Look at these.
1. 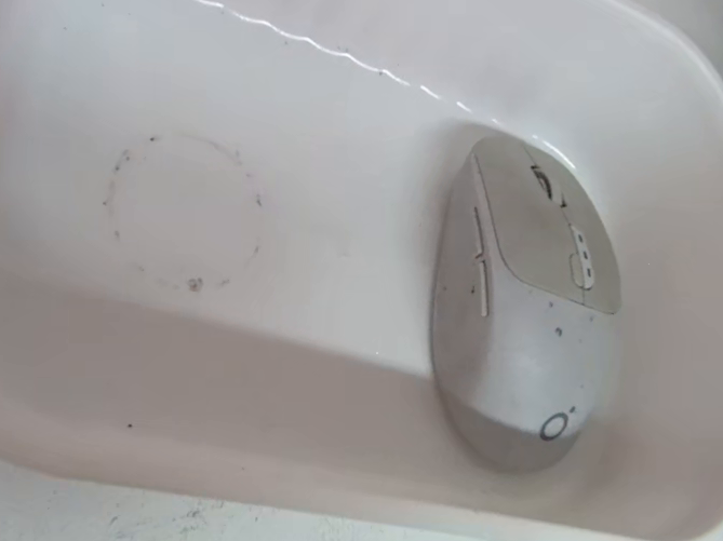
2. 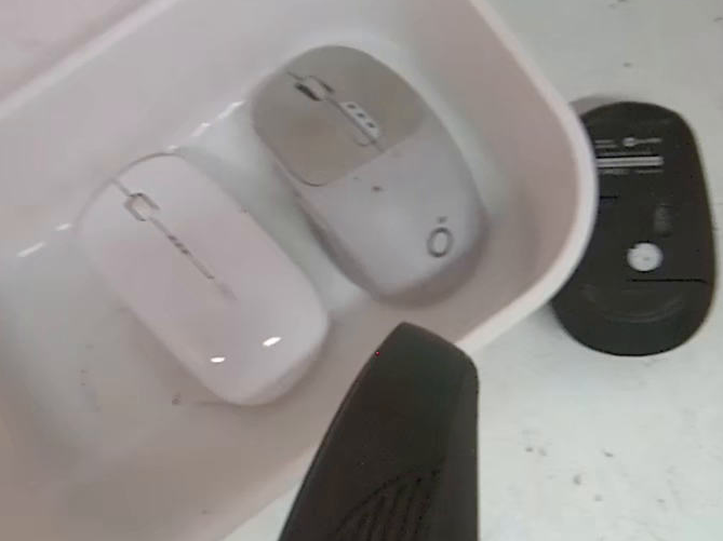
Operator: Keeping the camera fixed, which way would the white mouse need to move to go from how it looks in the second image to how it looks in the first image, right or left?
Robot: Right
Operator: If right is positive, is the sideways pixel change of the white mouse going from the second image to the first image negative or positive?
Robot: Positive
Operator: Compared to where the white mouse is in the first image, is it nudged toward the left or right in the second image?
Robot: Left
